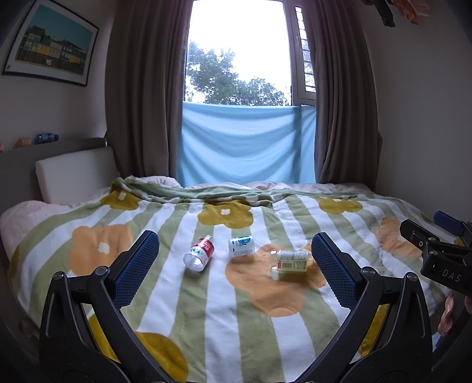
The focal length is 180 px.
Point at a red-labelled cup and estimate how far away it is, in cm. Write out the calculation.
Pixel: (199, 254)
Edges: (192, 246), (209, 261)
Size in the image = √((209 − 192)² + (261 − 246)²) = 23 px
Real size ≈ 6.6 cm
Depth = focal length × real size / size in the image = 180 × 6.6 / 23 = 51.7 cm
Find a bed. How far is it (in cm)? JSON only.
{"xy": [251, 324], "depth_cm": 30.5}
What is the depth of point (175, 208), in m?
0.848
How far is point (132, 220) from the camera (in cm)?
66.8
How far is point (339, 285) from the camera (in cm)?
7.0
